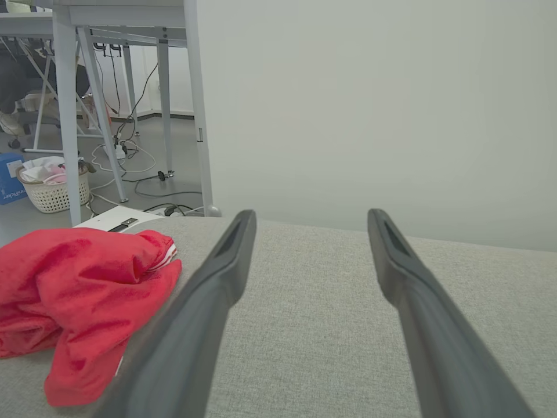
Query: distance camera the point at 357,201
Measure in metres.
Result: 0.679m
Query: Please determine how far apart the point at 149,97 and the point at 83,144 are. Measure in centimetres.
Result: 101.6cm
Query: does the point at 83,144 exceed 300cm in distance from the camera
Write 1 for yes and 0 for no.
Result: 0
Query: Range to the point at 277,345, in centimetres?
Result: 27.1cm
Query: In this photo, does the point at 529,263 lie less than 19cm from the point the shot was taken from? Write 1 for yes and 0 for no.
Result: 0
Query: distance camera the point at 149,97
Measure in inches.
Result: 116.3in
